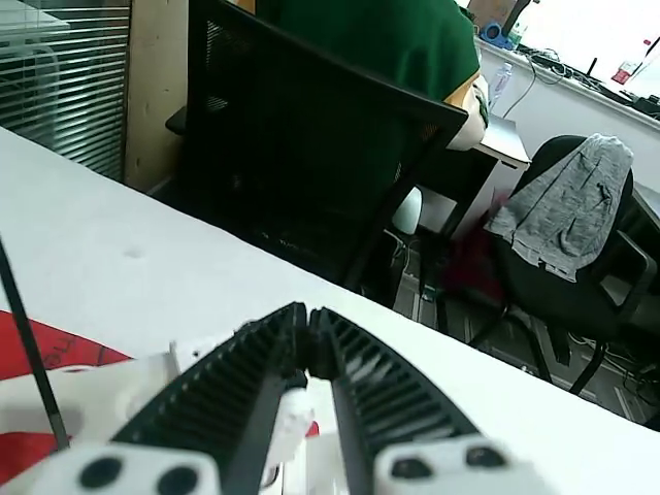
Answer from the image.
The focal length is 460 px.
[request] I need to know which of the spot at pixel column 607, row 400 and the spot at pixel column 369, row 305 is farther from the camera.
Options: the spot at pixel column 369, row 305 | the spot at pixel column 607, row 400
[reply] the spot at pixel column 607, row 400
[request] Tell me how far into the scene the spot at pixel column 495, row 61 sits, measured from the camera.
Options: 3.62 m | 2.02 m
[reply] 2.02 m
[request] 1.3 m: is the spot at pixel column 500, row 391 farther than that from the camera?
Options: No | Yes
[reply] No
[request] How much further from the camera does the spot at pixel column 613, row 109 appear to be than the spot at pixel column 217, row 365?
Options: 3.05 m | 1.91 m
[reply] 1.91 m
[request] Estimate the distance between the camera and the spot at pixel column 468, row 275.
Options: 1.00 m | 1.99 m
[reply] 1.99 m
